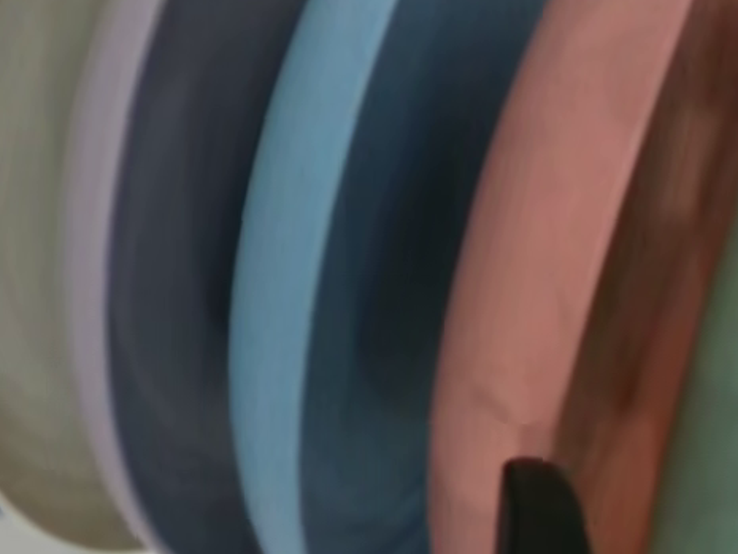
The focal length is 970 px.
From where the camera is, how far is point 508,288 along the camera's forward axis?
0.136 m

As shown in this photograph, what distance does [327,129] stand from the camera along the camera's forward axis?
0.147 metres

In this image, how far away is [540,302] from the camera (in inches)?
5.26

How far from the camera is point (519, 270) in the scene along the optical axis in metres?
0.135

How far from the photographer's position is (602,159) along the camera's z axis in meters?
0.128
